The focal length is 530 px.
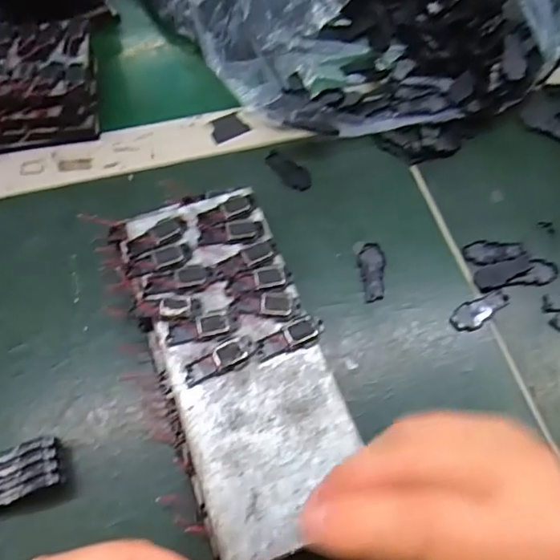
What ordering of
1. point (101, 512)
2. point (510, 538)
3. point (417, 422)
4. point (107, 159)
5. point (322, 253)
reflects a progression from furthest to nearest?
point (107, 159), point (322, 253), point (101, 512), point (417, 422), point (510, 538)

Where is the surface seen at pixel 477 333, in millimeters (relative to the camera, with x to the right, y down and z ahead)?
(118, 32, 313)

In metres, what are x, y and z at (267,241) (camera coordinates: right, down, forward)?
(-0.007, -0.022, 0.304)

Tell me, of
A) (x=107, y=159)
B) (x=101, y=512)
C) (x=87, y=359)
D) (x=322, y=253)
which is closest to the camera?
(x=101, y=512)

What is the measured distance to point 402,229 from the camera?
34.8 centimetres

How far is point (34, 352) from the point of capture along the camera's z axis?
302mm

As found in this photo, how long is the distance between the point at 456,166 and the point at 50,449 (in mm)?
313

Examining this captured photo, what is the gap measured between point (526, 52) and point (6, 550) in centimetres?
44.8

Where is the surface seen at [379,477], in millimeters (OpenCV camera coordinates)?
(34, 67, 178)

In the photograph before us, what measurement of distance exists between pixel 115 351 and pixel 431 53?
0.320m

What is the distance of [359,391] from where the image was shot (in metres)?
0.295

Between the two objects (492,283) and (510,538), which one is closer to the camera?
(510,538)

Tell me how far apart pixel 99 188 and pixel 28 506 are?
201 millimetres

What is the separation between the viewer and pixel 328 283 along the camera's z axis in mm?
328

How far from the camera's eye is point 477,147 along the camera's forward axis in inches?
15.04

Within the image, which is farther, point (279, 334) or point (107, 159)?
point (107, 159)

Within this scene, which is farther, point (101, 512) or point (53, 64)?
point (53, 64)

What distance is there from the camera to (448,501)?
16.5 cm

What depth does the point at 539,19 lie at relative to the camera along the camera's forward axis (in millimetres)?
388

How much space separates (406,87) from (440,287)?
16.4 centimetres

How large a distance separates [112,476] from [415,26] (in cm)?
40.4

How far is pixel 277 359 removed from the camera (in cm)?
27.6

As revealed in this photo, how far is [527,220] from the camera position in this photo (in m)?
0.352
